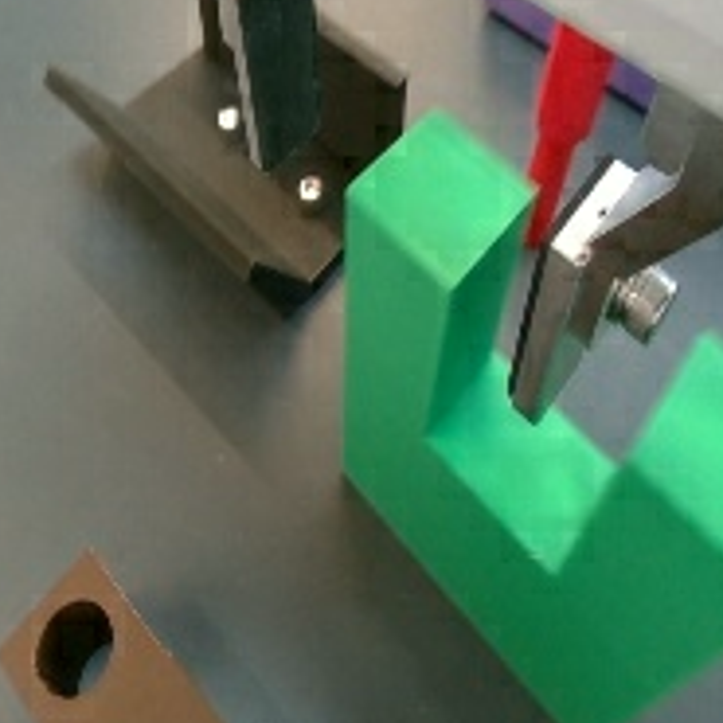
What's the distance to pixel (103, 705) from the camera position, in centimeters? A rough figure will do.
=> 15 cm
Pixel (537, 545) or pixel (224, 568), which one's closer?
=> pixel (537, 545)
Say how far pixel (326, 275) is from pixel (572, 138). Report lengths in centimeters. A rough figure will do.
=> 10 cm
